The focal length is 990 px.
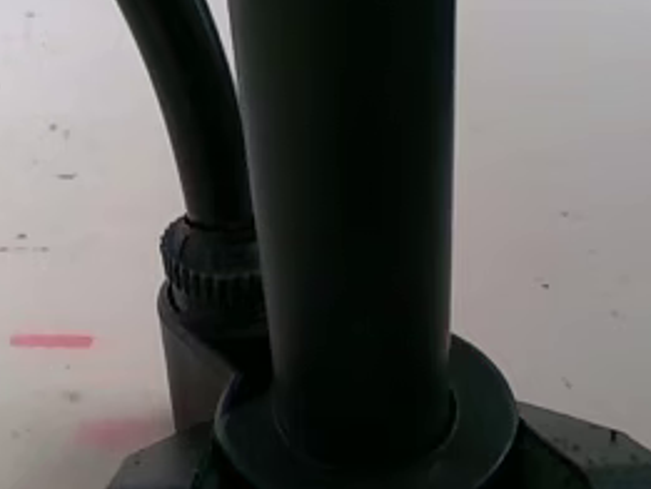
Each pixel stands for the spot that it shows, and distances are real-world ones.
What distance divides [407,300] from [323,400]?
0.012 metres

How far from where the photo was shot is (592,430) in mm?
84

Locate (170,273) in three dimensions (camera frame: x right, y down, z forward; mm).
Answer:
(-15, 3, 95)

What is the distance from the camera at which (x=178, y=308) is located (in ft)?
0.315

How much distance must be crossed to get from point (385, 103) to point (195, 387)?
43mm

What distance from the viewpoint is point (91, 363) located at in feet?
0.412

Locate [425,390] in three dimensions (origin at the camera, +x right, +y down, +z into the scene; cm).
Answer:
(0.8, 1.2, 8.2)

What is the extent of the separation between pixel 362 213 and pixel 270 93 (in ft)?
0.034

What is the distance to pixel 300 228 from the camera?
0.072 m

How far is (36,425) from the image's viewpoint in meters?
0.117

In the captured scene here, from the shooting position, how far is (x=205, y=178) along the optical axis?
0.090 metres

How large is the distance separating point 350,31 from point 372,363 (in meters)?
0.027

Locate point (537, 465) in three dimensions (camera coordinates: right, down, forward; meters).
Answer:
(0.018, 0.019, 0.083)

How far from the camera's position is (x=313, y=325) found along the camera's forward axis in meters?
0.077

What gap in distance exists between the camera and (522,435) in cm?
8.6

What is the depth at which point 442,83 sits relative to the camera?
0.070 metres

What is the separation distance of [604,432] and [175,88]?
0.047 metres
